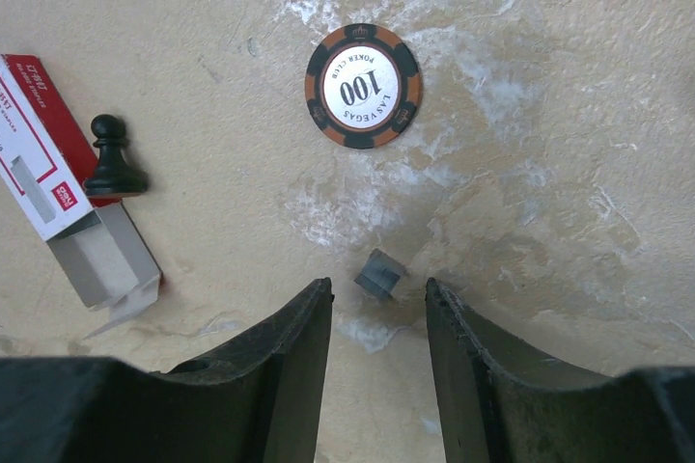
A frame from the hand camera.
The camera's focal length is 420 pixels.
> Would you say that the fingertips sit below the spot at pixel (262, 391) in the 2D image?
no
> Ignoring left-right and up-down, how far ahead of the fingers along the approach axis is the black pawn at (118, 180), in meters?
roughly 0.045 m
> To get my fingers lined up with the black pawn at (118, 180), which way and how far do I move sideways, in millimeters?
left 100 mm
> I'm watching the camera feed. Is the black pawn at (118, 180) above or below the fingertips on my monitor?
above
